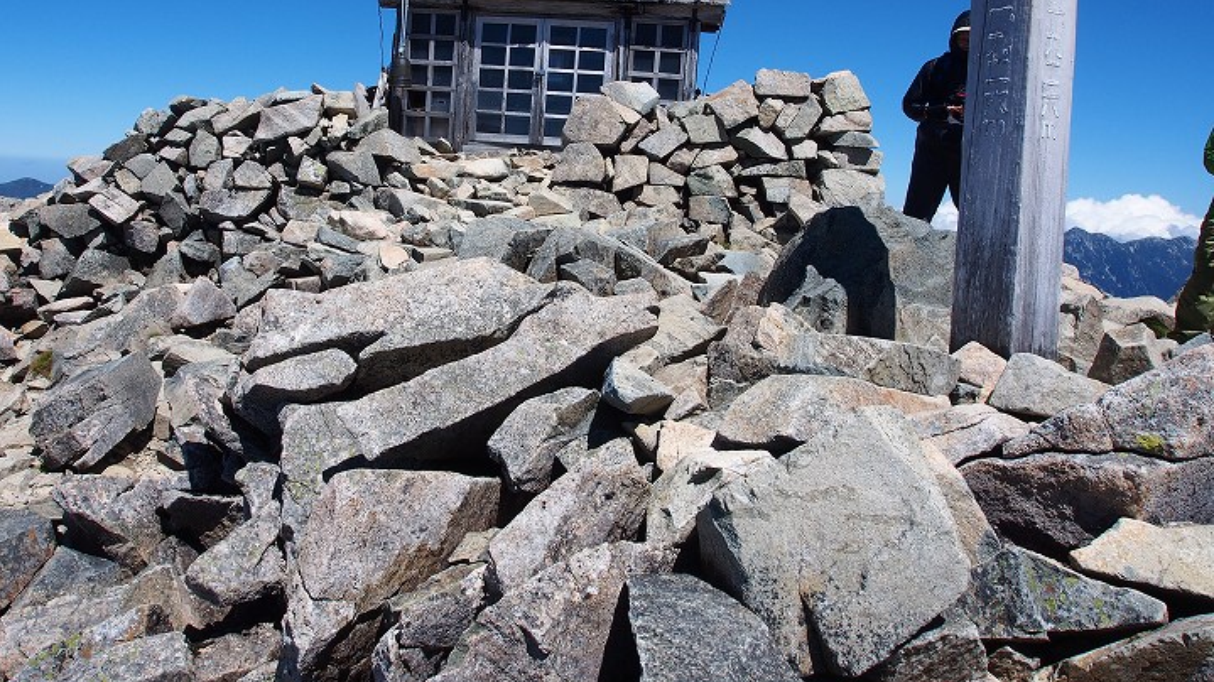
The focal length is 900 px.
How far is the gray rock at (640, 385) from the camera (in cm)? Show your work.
Edge pixels: (606, 369), (666, 409)
Real size ≈ 34.6 cm
Apparent size = √((666 − 606)² + (409 − 369)²) = 72 px
Depth = focal length × real size ÷ apparent size = 900 × 34.6 ÷ 72 = 432.5 cm
